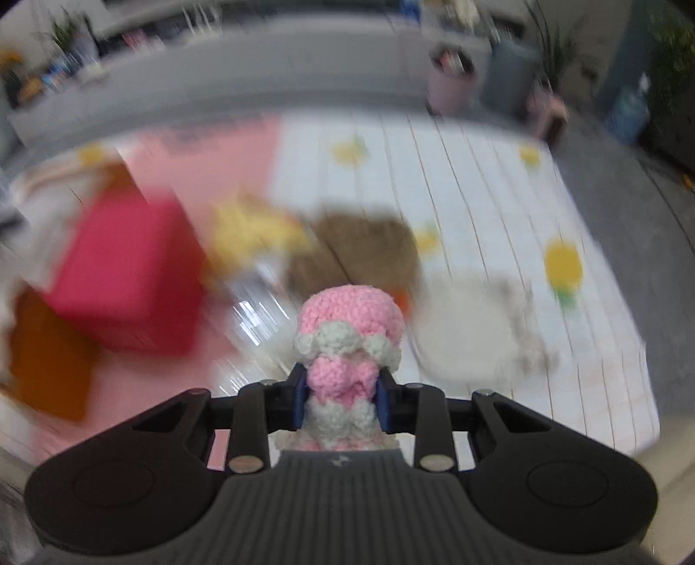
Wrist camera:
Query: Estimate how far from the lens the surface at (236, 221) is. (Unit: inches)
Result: approx. 14 inches
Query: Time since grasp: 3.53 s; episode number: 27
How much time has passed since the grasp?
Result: 3.53 s
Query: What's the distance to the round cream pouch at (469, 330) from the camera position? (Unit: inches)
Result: approx. 12 inches
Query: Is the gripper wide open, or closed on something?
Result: The gripper is closed on a pink and white fuzzy knitted item.
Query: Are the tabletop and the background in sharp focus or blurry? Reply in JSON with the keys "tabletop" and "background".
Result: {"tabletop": "blurry", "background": "blurry"}
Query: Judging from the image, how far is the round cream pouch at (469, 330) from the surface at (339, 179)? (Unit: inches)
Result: approx. 10 inches
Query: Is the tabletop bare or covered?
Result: The tabletop is covered with a patterned cloth.
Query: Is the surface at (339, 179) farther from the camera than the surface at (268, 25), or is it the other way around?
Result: the surface at (268, 25)
